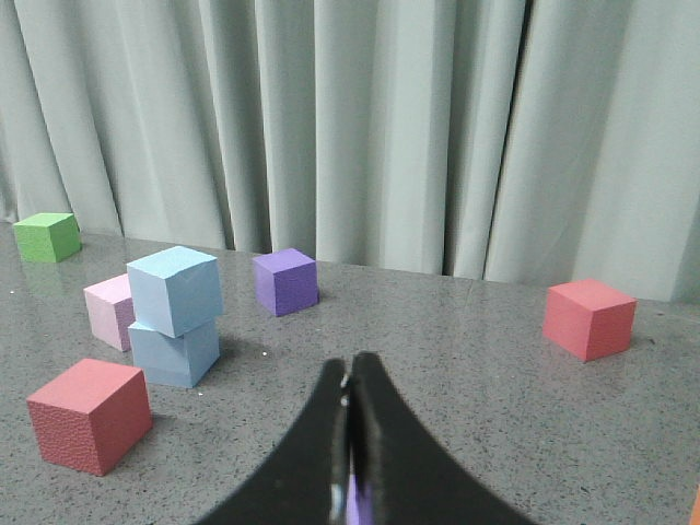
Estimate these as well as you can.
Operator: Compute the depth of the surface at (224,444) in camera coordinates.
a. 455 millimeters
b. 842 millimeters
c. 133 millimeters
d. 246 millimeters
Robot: a.
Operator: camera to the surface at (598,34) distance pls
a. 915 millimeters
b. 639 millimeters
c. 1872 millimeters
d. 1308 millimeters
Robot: b.
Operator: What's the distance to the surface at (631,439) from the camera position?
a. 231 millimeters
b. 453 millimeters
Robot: b.
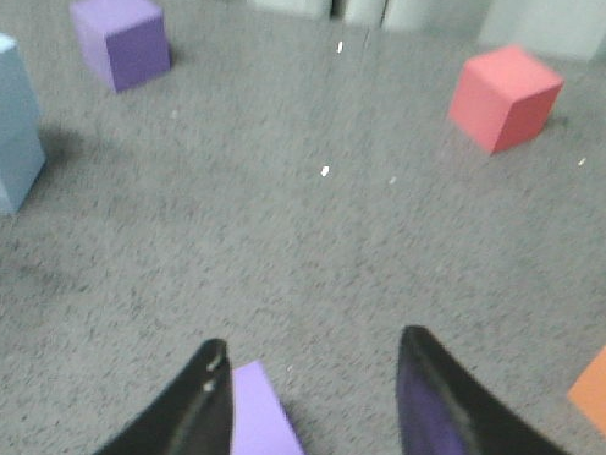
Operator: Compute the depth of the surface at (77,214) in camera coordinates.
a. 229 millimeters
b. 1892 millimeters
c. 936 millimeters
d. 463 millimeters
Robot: d.
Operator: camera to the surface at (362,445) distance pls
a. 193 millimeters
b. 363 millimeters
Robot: b.
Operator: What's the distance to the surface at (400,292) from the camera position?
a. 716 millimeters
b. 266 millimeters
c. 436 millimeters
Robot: c.
